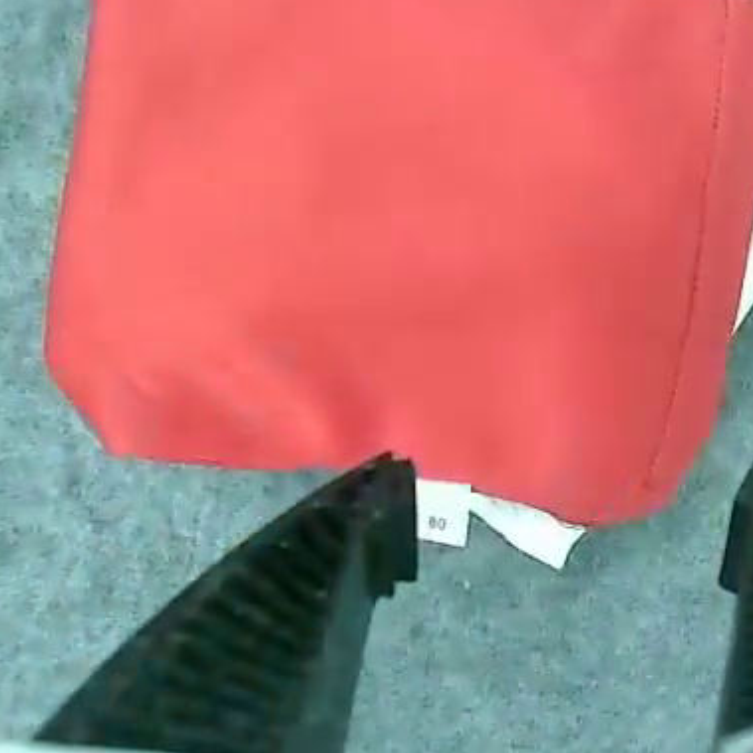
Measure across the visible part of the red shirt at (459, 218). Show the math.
True size: about 16.5 cm
Edge pixels: (72, 161), (746, 261)
Size in the image = sqrt((746 - 72)^2 + (261 - 161)^2) = 681 px
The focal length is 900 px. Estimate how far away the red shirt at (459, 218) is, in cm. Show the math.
Depth = focal length * true size / size in the image = 900 * 16.5 / 681 = 21.8 cm
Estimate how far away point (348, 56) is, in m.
0.208
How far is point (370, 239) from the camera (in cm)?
21.2
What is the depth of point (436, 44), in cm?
21.0
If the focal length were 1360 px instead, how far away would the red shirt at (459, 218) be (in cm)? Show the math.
Depth = focal length * true size / size in the image = 1360 * 16.5 / 681 = 33.0 cm
